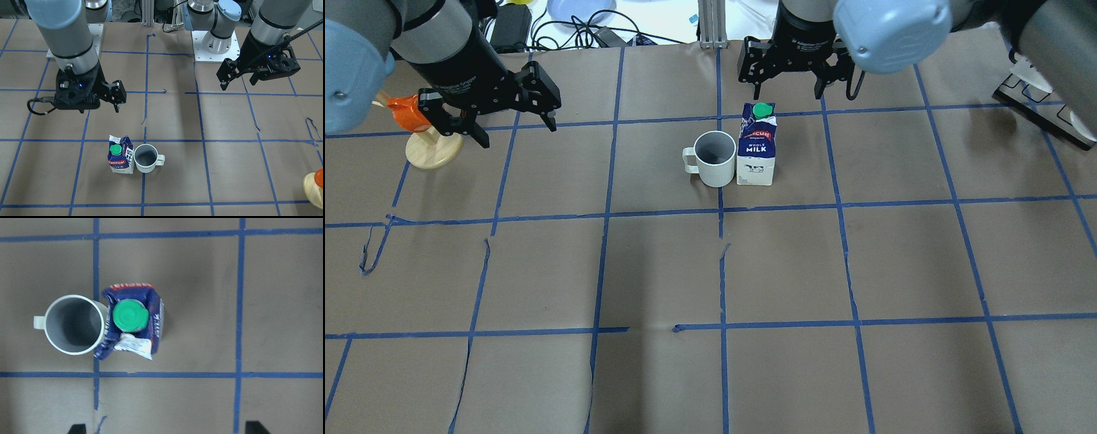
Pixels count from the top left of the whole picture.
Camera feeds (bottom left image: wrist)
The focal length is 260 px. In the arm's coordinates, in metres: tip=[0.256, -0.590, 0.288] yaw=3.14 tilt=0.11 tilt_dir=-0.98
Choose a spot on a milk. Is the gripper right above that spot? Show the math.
Milk: pixel (131, 320)
Where the gripper would land: (162, 366)
Gap right in the picture ~ -0.030 m
Gap up in the picture ~ 0.072 m
Picture right, in the arm's axes = (cos(yaw), sin(yaw)) = (cos(3.14), sin(3.14)) = (-1.000, 0.002)
Picture up, in the arm's axes = (-sin(yaw), cos(yaw)) = (-0.002, -1.000)
Move = gap right * picture right + gap up * picture up = -0.030 * (-1.000, 0.002) + 0.072 * (-0.002, -1.000) = (0.030, -0.072) m
Target = tip + move = (0.256, -0.590) + (0.030, -0.072) = (0.286, -0.662) m
Distance to move = sqrt(0.030**2 + (-0.072)**2) = 0.078 m
Lined up (within 0.02 m)? 0.078 >= 0.02, so no
